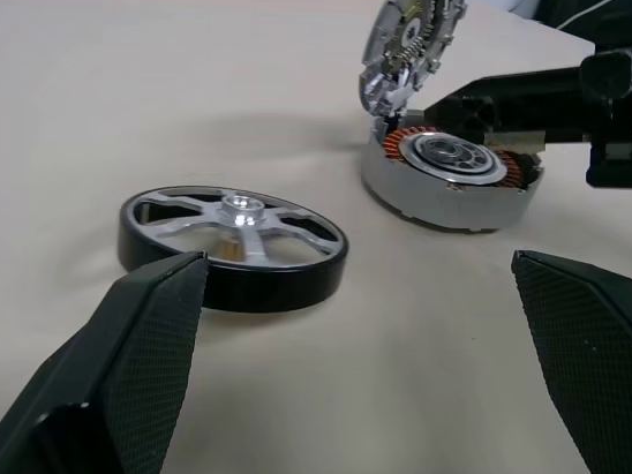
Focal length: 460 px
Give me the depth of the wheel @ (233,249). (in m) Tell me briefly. In camera coordinates, the wheel @ (233,249) has a depth of 0.155 meters.
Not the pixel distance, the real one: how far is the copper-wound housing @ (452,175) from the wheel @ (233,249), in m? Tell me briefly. The copper-wound housing @ (452,175) and the wheel @ (233,249) are 0.124 meters apart.
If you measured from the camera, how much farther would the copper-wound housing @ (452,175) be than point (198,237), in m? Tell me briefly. How much farther the copper-wound housing @ (452,175) is than point (198,237) from the camera: 0.046 meters.
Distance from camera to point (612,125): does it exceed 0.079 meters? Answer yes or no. Yes
